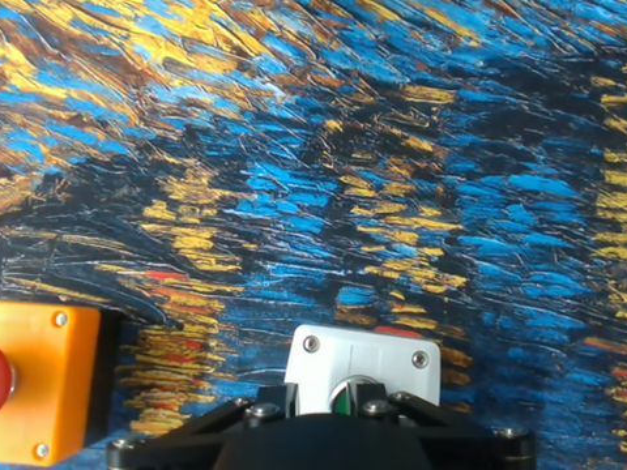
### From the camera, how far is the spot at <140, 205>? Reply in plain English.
The camera sees the spot at <140, 205> at a depth of 0.375 metres.

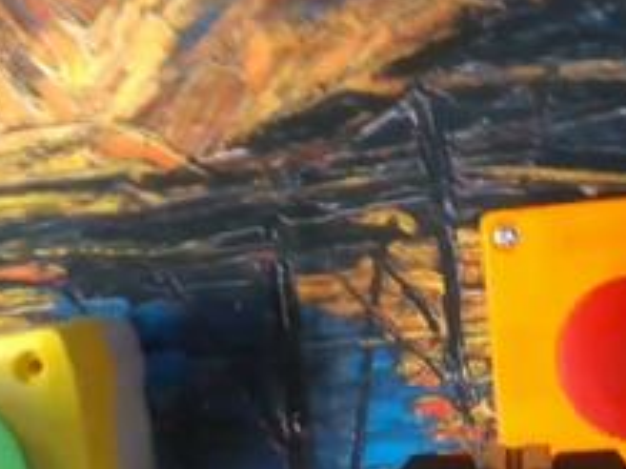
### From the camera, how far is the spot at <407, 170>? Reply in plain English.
The camera sees the spot at <407, 170> at a depth of 0.396 metres.

